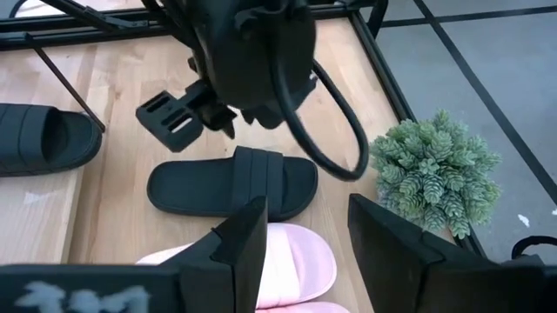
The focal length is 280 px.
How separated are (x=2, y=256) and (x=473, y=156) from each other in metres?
0.541

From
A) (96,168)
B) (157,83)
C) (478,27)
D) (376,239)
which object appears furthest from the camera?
(478,27)

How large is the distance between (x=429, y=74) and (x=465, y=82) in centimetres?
21.7

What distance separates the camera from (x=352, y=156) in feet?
1.483

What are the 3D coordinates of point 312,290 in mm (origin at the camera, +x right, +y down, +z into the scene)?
(38, 155, 326)

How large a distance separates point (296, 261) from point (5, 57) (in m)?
0.675

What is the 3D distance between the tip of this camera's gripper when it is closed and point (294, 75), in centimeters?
9.2

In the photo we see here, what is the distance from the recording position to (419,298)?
0.198 feet

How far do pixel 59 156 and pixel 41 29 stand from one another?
0.390 meters

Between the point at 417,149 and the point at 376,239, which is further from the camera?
the point at 417,149

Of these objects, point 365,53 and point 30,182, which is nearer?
point 30,182

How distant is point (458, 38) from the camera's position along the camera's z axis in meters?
1.935

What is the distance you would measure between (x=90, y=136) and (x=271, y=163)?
0.253m

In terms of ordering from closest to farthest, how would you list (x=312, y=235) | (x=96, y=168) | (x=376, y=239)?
(x=376, y=239) → (x=312, y=235) → (x=96, y=168)

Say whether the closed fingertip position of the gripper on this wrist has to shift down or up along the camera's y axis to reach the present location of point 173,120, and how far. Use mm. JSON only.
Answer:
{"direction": "up", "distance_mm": 50}

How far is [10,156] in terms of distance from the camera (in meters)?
0.345

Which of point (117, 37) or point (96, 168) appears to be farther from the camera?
point (117, 37)

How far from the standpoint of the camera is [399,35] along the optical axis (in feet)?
6.376

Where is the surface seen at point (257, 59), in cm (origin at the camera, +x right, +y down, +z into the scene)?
(-1.2, -5.2, 14.8)

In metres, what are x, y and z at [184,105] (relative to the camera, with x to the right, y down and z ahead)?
(-0.082, -0.045, 0.242)

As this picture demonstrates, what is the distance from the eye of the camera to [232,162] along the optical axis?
39.7 centimetres

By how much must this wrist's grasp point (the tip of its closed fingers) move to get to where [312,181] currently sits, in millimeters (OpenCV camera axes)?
(37, 16, 300)

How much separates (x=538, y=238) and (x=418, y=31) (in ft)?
4.941

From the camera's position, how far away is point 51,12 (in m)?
0.592

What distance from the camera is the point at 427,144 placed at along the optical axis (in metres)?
0.316

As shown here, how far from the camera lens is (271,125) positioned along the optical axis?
0.241 m

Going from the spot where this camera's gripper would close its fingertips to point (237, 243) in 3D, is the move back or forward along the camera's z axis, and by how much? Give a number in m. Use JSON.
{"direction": "back", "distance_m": 0.042}
